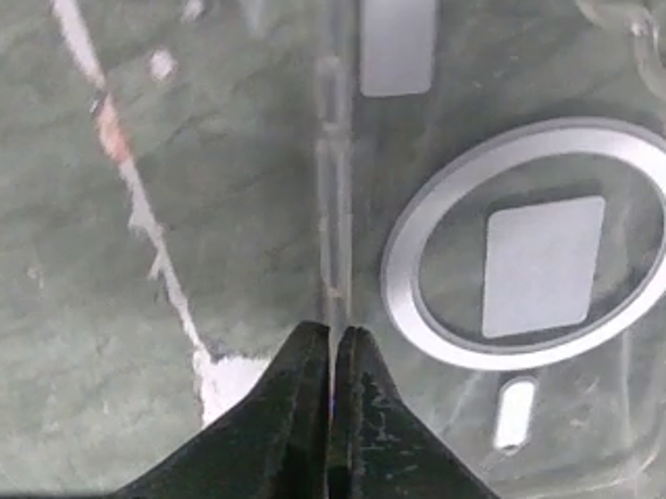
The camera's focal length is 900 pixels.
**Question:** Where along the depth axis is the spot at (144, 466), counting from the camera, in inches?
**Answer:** roughly 6.8 in

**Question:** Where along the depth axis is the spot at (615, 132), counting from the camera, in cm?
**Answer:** roughly 14.2 cm

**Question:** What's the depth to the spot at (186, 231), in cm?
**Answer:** roughly 13.7 cm

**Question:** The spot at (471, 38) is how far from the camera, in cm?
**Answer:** roughly 12.6 cm

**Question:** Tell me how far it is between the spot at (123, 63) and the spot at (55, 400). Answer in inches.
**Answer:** roughly 2.6 in

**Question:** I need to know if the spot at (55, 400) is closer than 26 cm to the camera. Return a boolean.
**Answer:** true

